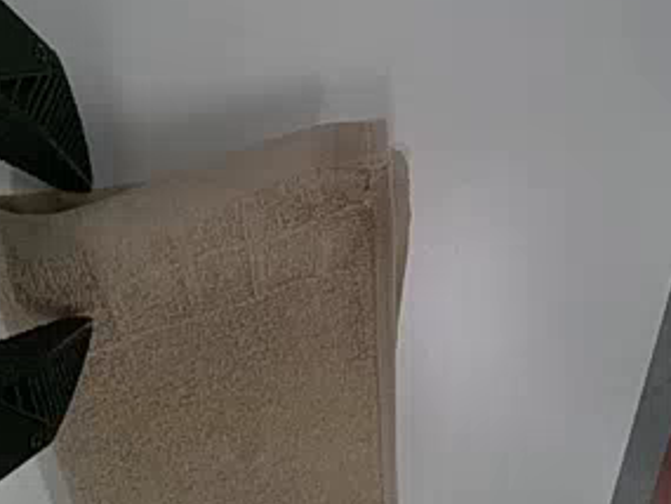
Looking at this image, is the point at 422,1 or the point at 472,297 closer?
the point at 422,1

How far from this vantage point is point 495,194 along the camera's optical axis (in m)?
0.272

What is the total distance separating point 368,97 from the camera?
0.733 ft

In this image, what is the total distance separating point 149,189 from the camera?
0.197 meters

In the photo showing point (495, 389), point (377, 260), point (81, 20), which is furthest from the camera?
point (495, 389)

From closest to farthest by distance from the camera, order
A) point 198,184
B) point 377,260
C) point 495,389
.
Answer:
point 198,184 < point 377,260 < point 495,389

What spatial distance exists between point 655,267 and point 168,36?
0.321 m

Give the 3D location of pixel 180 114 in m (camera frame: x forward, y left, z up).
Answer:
(0.192, 0.061, 0.054)

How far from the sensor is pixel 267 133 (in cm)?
21.0

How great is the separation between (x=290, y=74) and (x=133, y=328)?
128 mm

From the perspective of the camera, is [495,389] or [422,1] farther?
[495,389]

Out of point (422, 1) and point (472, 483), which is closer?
point (422, 1)

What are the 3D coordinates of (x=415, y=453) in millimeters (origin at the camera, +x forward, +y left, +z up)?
(323, -48, -124)

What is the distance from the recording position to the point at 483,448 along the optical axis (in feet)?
1.141

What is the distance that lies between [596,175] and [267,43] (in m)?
0.199

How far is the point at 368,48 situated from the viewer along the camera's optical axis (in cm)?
21.5

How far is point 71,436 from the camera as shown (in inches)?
9.00

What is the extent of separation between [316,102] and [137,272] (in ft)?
0.339

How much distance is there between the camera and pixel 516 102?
0.839ft

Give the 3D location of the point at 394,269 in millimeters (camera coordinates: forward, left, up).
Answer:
(260, -28, -9)

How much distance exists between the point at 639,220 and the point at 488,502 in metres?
0.214

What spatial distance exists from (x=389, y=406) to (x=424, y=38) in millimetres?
195

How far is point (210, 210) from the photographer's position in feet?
0.686
